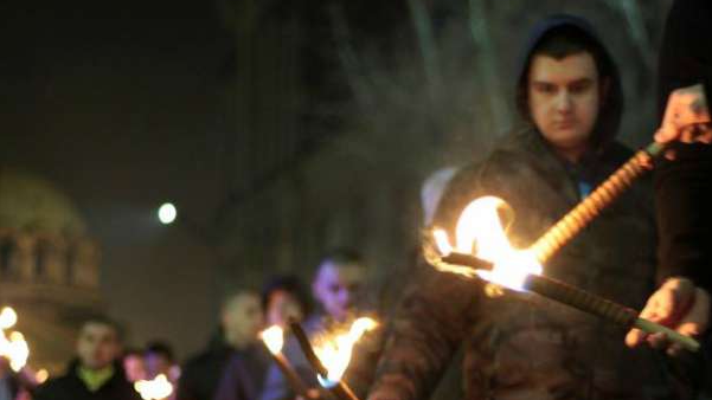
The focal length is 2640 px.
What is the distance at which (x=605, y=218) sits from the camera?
22.4 ft

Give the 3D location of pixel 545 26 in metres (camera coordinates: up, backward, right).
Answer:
(0.45, -6.85, 0.49)

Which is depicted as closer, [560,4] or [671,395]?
[671,395]

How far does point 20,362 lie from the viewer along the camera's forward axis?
13.1 m

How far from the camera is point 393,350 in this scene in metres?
6.85

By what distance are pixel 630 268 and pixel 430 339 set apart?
1.80 ft

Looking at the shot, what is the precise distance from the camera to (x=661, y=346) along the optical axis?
15.5ft

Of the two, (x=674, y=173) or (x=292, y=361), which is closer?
(x=674, y=173)

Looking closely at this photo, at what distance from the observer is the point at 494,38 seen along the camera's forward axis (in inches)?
2021

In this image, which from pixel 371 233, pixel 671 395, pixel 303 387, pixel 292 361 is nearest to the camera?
pixel 671 395

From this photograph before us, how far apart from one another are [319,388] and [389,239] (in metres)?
59.0

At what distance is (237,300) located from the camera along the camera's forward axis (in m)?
13.7

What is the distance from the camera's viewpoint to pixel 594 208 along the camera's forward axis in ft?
16.9

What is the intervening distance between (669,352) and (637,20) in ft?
117

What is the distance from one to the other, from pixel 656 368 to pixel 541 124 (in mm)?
700

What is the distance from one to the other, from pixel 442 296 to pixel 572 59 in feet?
2.33

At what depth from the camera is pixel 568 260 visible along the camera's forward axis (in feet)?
22.1

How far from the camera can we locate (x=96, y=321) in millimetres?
13806

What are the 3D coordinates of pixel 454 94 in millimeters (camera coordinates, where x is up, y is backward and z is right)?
(2092, -52064, 1941)

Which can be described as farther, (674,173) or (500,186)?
(500,186)

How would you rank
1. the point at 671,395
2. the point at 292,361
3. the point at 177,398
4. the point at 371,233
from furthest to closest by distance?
the point at 371,233
the point at 177,398
the point at 292,361
the point at 671,395

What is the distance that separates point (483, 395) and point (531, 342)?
0.61 feet

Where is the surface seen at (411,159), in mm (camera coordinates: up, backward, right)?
(843, -54391, 1149)
